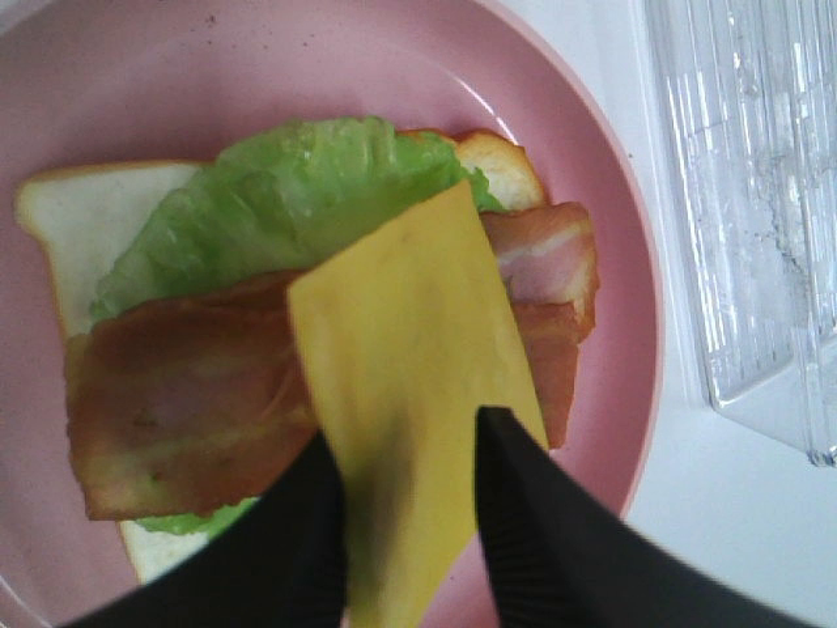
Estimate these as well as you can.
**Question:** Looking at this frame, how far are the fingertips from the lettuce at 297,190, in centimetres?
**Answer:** About 6.5 cm.

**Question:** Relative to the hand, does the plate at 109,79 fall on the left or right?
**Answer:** Left.

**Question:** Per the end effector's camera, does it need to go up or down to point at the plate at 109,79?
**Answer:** Up.

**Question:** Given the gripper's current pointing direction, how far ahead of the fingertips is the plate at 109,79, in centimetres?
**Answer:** About 4.8 cm.

